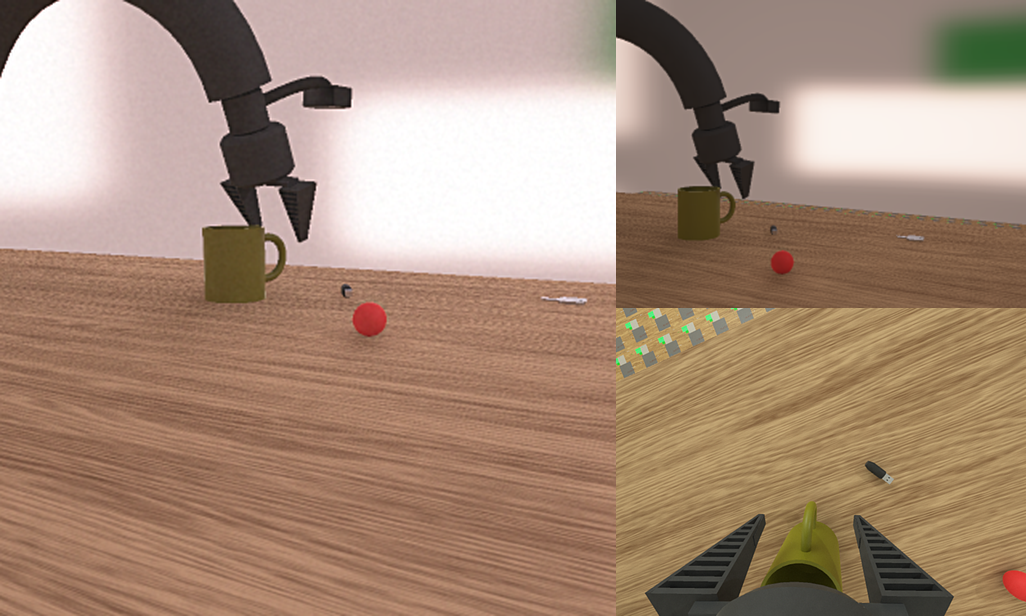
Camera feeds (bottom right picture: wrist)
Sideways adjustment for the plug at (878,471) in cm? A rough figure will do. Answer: 8 centimetres right
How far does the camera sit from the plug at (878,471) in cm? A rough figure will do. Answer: 20 centimetres
